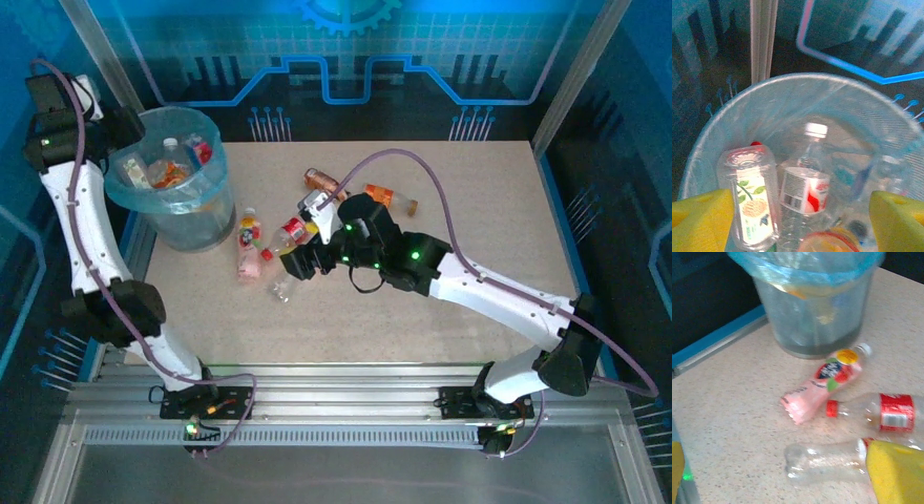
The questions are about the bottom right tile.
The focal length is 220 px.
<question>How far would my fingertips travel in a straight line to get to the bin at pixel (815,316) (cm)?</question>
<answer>around 33.9 cm</answer>
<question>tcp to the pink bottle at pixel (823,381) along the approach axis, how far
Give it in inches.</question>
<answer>around 10.8 in</answer>
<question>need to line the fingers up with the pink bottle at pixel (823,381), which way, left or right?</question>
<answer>right</answer>
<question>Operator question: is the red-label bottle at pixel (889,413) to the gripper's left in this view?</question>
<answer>no</answer>
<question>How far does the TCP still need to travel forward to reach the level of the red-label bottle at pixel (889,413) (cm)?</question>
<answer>around 20.2 cm</answer>
